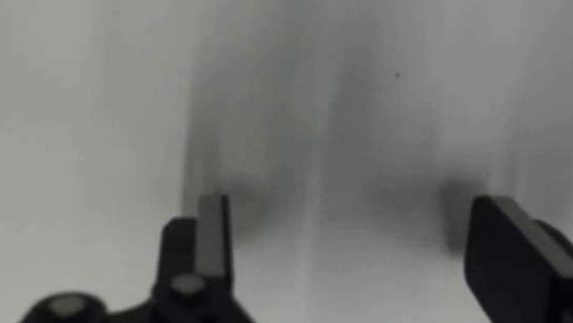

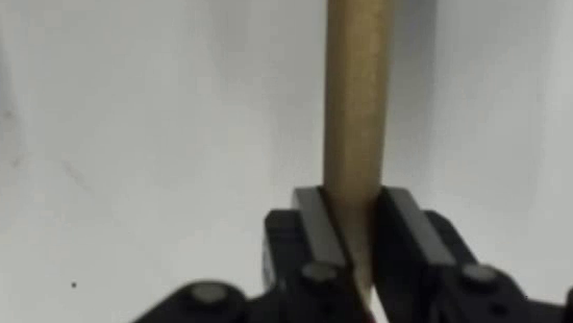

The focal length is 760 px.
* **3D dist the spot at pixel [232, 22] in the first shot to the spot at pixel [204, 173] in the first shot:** 0.035 m
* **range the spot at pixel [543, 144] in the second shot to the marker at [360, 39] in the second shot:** 0.080 m
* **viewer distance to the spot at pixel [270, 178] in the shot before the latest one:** 0.175 m
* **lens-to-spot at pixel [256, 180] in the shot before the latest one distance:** 0.175 m
